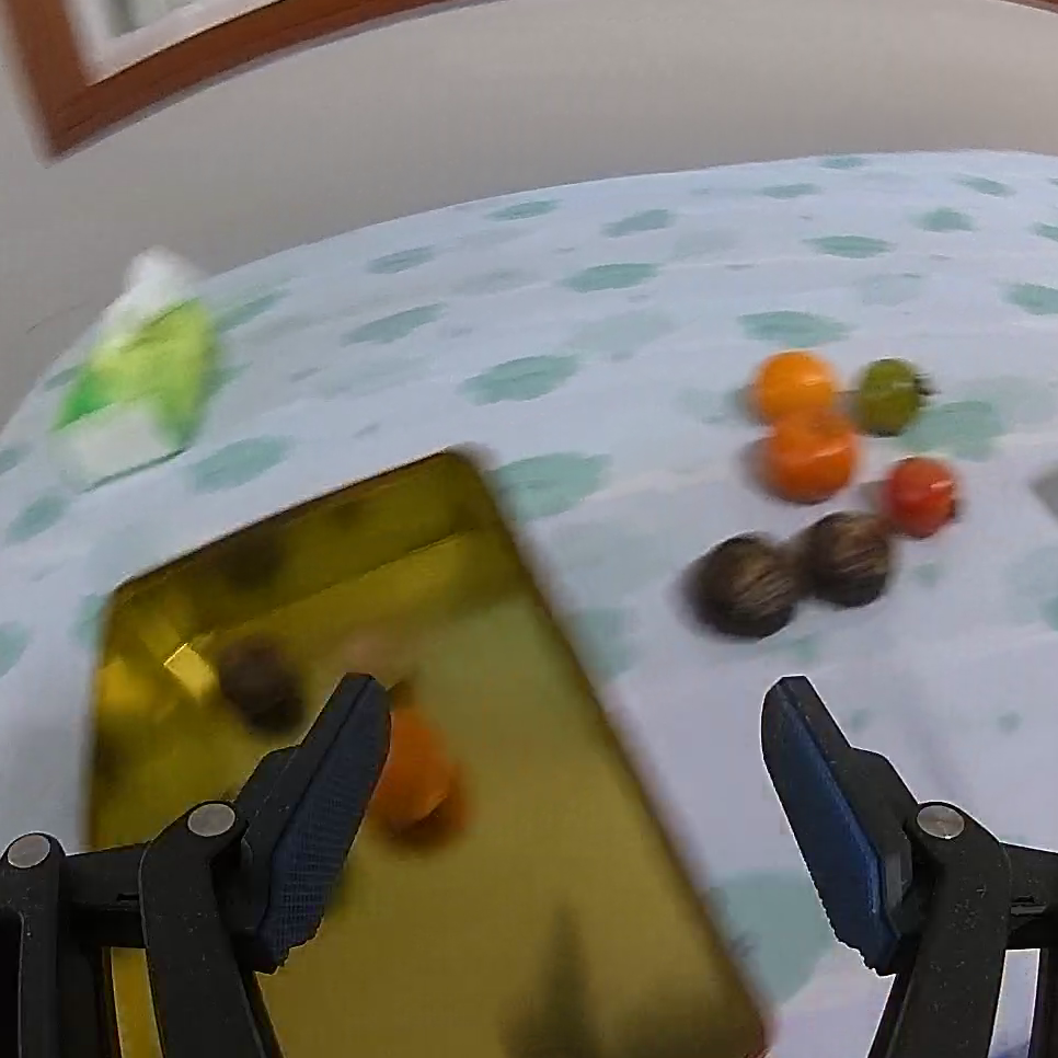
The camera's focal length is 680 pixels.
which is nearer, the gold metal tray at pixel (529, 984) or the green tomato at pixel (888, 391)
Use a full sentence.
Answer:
Of the gold metal tray at pixel (529, 984) and the green tomato at pixel (888, 391), the lower depth value goes to the gold metal tray.
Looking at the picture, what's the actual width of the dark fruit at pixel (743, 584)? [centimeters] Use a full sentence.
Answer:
The dark fruit at pixel (743, 584) has a width of 4.0 cm.
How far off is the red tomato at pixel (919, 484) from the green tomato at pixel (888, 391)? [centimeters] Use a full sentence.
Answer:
The 3D distance between the green tomato at pixel (888, 391) and the red tomato at pixel (919, 484) comes to 6.3 cm.
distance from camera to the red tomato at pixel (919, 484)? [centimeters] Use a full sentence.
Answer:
The z-distance from the camera to the red tomato at pixel (919, 484) is 24.5 cm.
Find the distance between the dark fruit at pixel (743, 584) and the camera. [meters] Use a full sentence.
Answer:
The dark fruit at pixel (743, 584) appears at a camera distance of 0.229 m.
